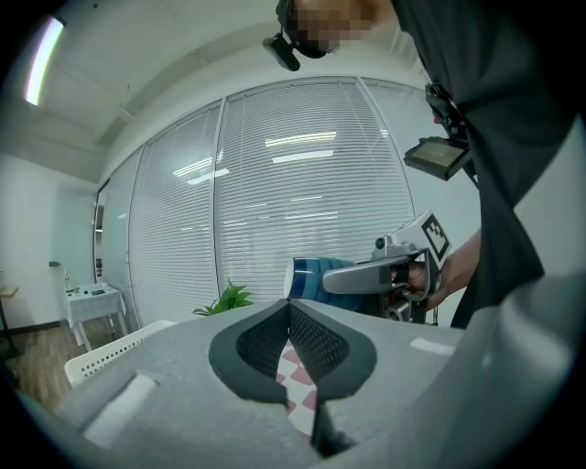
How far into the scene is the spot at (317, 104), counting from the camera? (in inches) 29.0
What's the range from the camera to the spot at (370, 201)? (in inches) 25.4
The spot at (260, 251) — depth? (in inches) 27.1
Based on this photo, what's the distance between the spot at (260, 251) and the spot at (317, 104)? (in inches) 40.4
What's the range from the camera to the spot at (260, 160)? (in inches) 29.0
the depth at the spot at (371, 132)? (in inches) 26.7
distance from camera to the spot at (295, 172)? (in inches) 27.8
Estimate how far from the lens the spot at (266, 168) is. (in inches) 28.6
